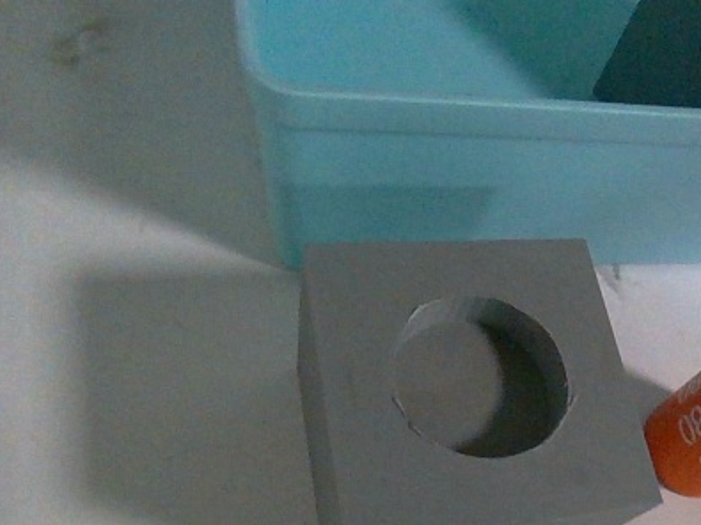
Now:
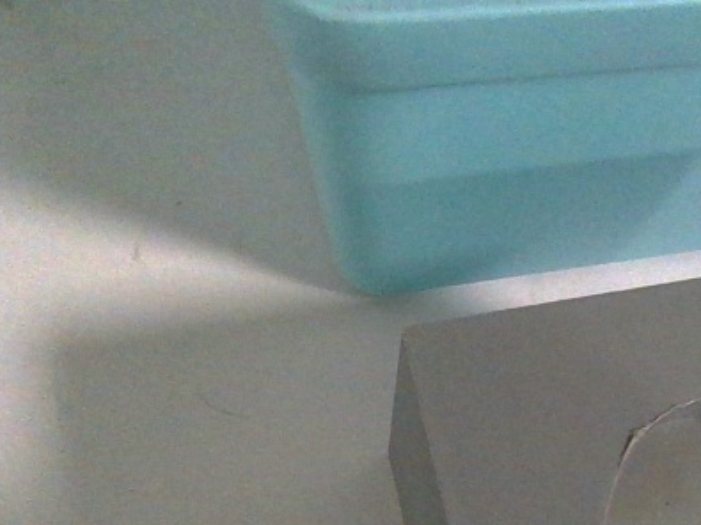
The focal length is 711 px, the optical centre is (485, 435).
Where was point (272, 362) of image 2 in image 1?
[225, 305]
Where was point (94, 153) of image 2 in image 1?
[118, 164]
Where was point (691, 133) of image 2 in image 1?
[483, 176]
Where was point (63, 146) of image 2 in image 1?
[97, 158]
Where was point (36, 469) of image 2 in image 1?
[59, 352]
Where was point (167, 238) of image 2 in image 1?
[162, 222]
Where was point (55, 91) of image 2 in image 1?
[96, 123]
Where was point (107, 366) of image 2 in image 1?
[113, 295]
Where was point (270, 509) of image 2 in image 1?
[214, 394]
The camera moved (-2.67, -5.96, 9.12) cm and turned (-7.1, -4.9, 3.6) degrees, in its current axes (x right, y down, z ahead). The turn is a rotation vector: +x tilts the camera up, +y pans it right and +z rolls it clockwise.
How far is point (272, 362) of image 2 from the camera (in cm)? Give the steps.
Same point in image 1: (225, 305)
Lens distortion: small
With the camera's turn undone = (225, 305) rotated by (7.1, 4.9, -3.6) degrees = (275, 231)
Parallax in y = 231 - 362 = -131 px
Pixels from centre = 231 - 435 = -204 px
Depth = (focal length * move down - pixels from centre * move ahead) / parallax = (711 * (-5.96) - (-204) * 9.12) / (-131) = (-4237.56 - (-1860.48)) / (-131) = -2377.08 / (-131) = 18.1 cm
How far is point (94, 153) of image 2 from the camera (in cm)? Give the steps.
Same point in image 1: (118, 164)
Lens distortion: small
With the camera's turn undone = (118, 164) rotated by (7.1, 4.9, -3.6) degrees = (156, 94)
Parallax in x = 156 - 94 = 62 px
Pixels from centre = 156 - 485 = -329 px
Depth = (focal length * move right - pixels from centre * move ahead) / parallax = (711 * (-2.67) - (-329) * 9.12) / 62 = (-1898.37 - (-3000.48)) / 62 = 1102.11 / 62 = 17.8 cm
